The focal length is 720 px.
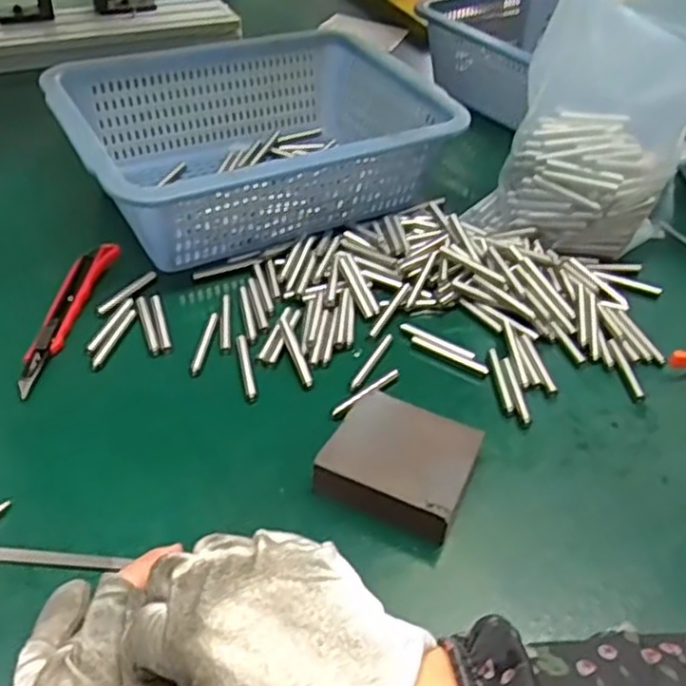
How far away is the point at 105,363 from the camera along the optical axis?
48.4cm

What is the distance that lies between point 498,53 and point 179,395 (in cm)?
51.0

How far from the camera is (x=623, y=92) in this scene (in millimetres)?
673

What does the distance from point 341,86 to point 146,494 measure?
483 mm

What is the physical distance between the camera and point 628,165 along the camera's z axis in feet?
1.790

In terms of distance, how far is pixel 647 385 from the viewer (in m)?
0.506

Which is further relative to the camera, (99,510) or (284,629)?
(99,510)

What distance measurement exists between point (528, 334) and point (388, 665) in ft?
1.113

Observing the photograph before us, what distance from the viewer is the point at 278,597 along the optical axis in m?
0.249

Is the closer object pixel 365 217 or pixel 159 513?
pixel 159 513

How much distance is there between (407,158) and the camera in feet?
1.997

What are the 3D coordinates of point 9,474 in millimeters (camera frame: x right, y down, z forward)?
(-192, 76, 412)

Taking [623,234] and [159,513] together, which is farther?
[623,234]

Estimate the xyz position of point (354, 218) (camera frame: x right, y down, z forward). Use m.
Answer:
(0.010, -0.109, 0.625)

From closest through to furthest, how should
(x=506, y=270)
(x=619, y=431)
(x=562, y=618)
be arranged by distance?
(x=562, y=618) → (x=619, y=431) → (x=506, y=270)

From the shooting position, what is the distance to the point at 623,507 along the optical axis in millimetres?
428

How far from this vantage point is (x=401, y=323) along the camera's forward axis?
0.535 metres

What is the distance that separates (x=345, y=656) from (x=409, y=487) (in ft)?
0.530

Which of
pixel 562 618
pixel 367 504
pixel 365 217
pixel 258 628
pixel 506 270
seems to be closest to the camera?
pixel 258 628

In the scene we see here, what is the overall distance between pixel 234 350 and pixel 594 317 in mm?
270

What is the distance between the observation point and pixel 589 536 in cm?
41.1

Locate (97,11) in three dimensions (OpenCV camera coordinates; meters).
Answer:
(-0.312, -0.421, 0.912)

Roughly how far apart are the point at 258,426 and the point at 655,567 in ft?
0.796
